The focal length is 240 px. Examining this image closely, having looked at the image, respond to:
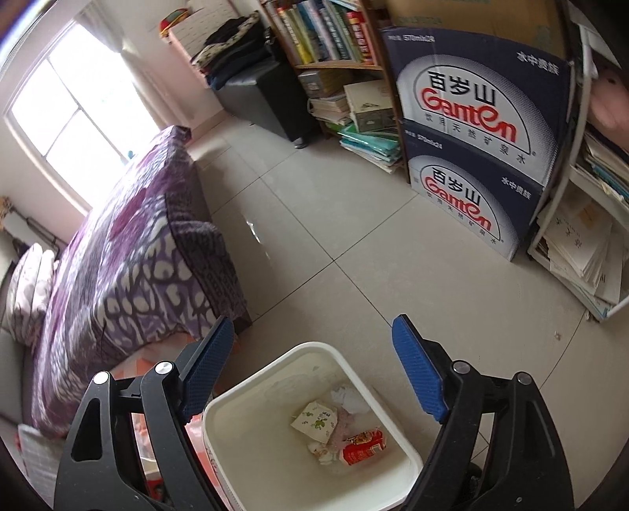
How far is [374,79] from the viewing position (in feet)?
2.207

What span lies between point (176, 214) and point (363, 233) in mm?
471

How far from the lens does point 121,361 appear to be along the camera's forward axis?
38.8cm

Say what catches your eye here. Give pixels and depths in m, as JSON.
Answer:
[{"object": "folded printed paper packet", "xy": [314, 423], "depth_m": 0.401}, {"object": "bin", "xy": [274, 432], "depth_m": 0.362}]

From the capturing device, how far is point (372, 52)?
38.5 cm

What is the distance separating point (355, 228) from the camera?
2.198ft

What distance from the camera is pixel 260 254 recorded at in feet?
2.455

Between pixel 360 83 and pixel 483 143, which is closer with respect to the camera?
pixel 483 143

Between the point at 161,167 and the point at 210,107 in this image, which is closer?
the point at 161,167

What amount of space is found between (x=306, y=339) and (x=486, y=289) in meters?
0.435

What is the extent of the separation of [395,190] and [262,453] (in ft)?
2.395

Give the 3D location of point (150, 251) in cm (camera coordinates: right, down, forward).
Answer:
(-30.0, -0.9, 36.9)

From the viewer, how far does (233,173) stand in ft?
3.725

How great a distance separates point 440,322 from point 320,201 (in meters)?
0.521

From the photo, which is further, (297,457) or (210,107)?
(210,107)

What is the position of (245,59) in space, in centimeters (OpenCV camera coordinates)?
(-41.0, -117.1, 103.7)

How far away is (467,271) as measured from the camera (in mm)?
484

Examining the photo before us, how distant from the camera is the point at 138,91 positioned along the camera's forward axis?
4.146ft
